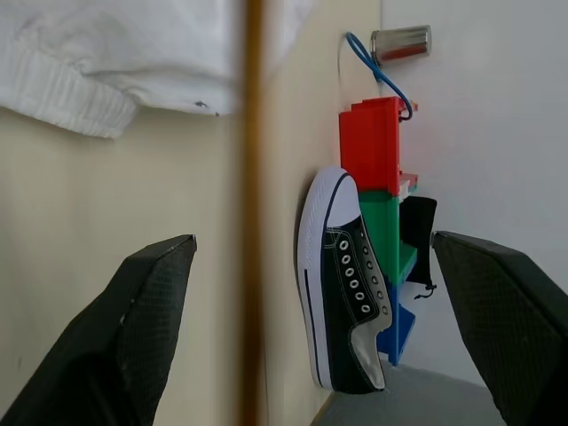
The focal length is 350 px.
To grasp the sneaker, the gripper must open about 10cm.
